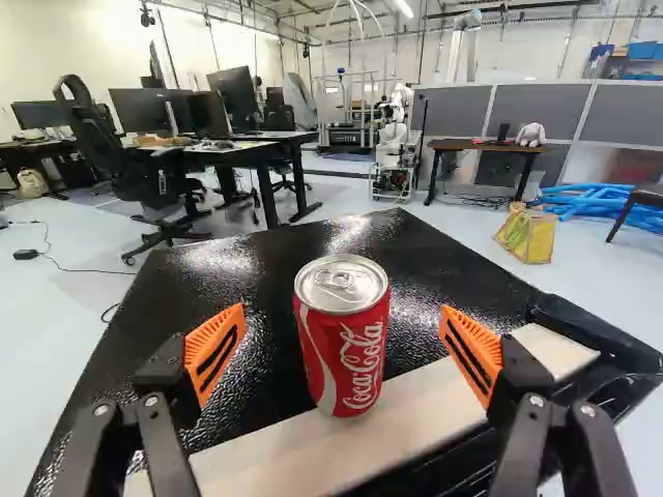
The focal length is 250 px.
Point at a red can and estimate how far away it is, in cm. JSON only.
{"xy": [357, 362], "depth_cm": 14.2}
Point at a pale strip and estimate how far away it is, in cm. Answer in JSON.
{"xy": [250, 467], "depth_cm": 15.4}
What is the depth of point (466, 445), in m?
0.163
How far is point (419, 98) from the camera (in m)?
2.797
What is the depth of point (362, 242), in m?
0.412
